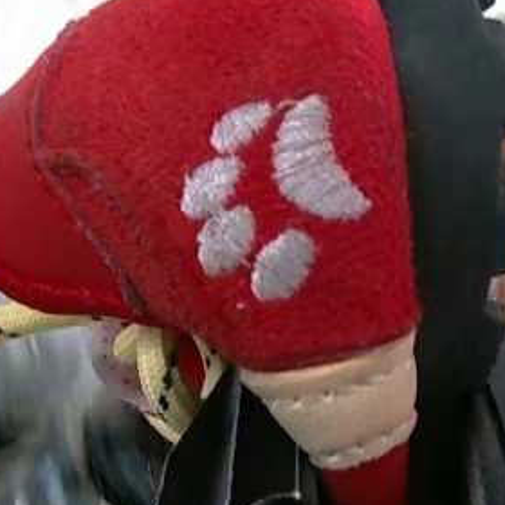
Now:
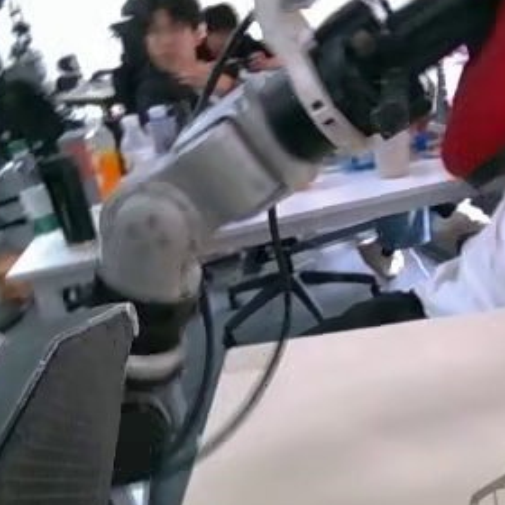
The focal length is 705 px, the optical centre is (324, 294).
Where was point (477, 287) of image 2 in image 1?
hidden
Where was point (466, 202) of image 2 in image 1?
hidden
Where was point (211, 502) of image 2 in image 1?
out of view
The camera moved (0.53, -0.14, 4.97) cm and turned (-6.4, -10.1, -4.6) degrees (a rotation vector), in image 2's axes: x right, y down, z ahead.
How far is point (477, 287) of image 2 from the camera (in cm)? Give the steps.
Match in image 1: hidden, so can't triangulate
Depth by eye ≈ 110.8 cm
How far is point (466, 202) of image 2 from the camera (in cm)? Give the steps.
Match in image 1: hidden, so can't triangulate
Depth by eye ≈ 138.9 cm
